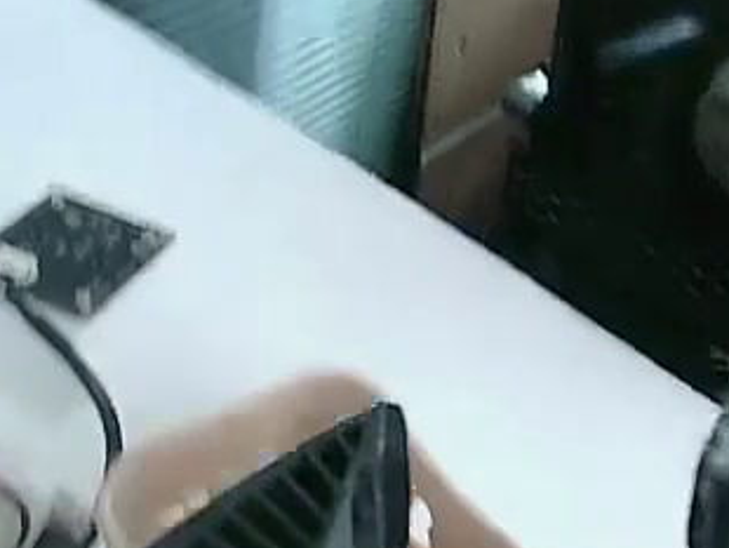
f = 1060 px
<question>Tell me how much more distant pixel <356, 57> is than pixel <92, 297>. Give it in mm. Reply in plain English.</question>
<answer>Pixel <356, 57> sits 823 millimeters further back.</answer>
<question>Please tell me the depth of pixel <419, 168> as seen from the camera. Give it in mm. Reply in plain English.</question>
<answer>Estimated at 1403 millimeters.</answer>
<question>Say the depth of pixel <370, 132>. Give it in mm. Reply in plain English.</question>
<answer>It's roughly 1408 millimeters from the lens.</answer>
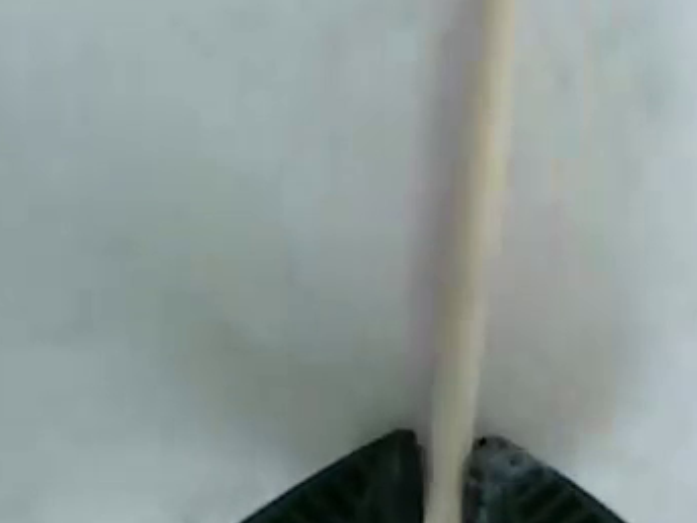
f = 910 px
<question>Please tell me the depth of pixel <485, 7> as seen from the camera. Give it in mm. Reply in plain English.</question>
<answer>Estimated at 127 millimeters.</answer>
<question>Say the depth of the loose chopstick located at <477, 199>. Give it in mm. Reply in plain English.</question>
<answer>It's roughly 132 millimeters from the lens.</answer>
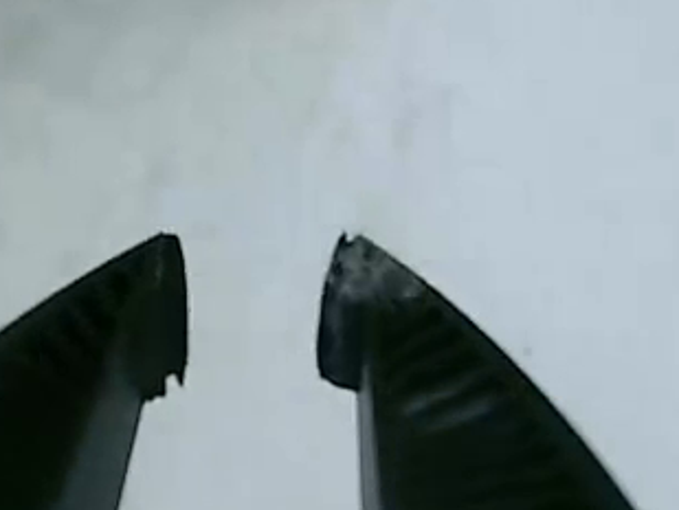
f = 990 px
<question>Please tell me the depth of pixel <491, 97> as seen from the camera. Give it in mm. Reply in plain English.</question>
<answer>Estimated at 286 millimeters.</answer>
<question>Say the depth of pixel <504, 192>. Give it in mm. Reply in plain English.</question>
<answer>It's roughly 287 millimeters from the lens.</answer>
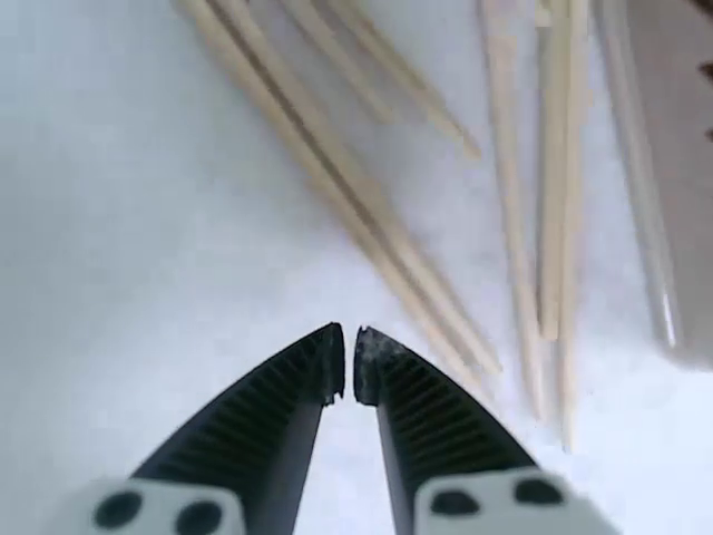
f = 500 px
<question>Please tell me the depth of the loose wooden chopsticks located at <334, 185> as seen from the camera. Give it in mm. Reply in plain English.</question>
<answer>Estimated at 149 millimeters.</answer>
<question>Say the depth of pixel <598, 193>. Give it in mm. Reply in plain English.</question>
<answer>It's roughly 159 millimeters from the lens.</answer>
